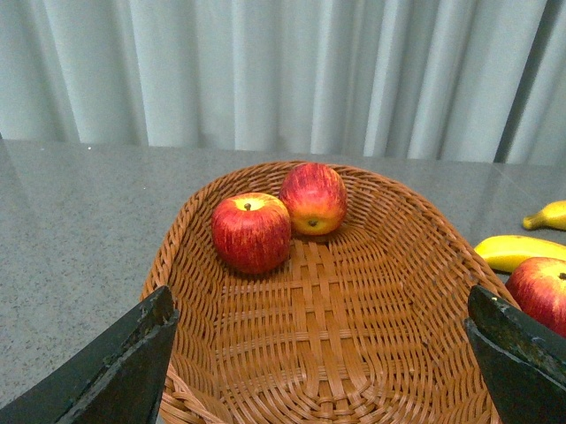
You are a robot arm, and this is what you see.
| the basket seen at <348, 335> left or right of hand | right |
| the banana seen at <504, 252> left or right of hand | right |
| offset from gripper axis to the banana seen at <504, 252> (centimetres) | right: 21.2, then down: 13.5 |
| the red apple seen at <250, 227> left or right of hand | left |
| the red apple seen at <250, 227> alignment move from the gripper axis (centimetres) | left: 3.5, then down: 8.4 |
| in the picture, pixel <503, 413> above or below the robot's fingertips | below |
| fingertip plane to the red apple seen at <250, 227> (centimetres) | 17.1 |
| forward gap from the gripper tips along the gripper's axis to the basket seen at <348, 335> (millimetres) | 110 |
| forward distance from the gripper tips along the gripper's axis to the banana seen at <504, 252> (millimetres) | 207 |
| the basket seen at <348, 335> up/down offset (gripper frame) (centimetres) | down: 14.3 |
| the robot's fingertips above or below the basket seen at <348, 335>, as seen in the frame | above |
